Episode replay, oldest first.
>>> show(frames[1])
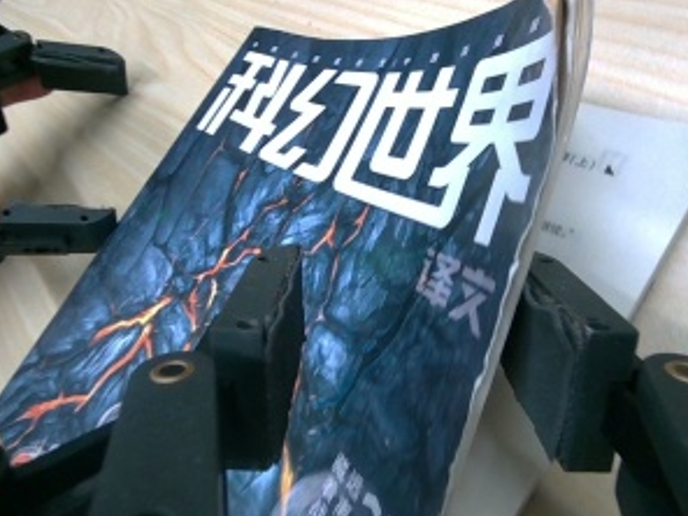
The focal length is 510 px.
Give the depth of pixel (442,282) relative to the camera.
Approximately 10.6 centimeters

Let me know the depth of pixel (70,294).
Approximately 21.3 centimeters

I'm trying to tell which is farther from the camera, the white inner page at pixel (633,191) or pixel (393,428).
The white inner page at pixel (633,191)

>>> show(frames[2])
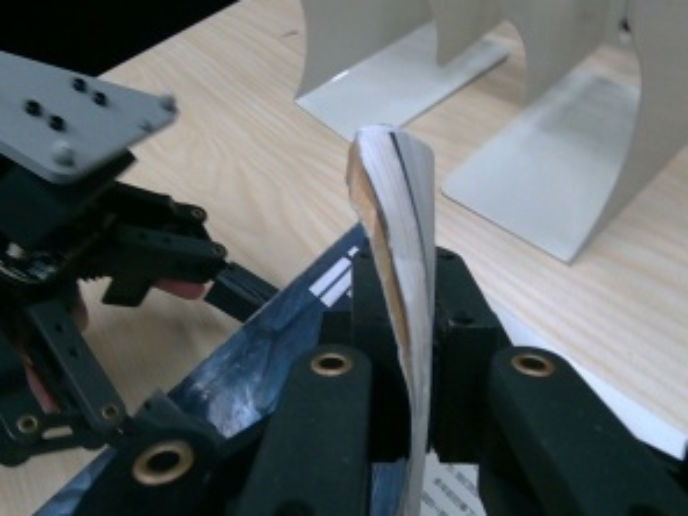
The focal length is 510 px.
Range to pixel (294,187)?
Approximately 31.2 centimeters

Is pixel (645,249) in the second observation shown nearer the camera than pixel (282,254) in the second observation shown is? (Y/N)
Y

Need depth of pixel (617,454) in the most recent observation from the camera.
Approximately 5.4 centimeters

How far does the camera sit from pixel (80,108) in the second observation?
Approximately 16.6 centimeters

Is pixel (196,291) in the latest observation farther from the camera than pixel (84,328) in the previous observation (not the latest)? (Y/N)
Y

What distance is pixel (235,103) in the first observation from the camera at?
Approximately 21.5 centimeters

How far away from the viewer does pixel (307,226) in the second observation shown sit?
Approximately 28.9 centimeters

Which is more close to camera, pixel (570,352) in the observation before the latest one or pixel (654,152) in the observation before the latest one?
Pixel (570,352) in the observation before the latest one

